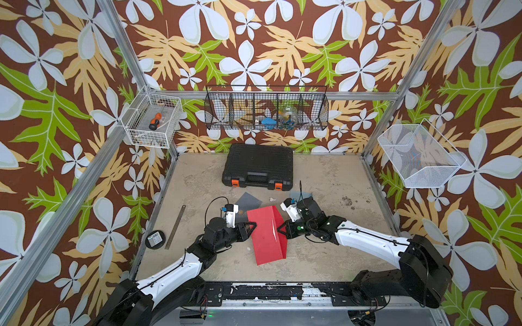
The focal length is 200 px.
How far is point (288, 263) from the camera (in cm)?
83.2
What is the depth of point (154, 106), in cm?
93.8
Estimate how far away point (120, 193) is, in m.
0.78
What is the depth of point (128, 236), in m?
0.82
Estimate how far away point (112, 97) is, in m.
0.75
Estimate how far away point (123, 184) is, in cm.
80.3
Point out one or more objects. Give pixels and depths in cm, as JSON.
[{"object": "metal ruler", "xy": [171, 235], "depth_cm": 91.1}, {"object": "black round tape measure", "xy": [155, 239], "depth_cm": 87.8}, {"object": "black tool case", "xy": [266, 166], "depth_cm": 112.2}, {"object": "blue object in basket", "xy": [269, 123], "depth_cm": 95.9}, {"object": "white wire basket", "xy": [151, 120], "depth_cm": 82.2}, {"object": "orange black screwdriver", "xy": [155, 123], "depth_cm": 80.8}]
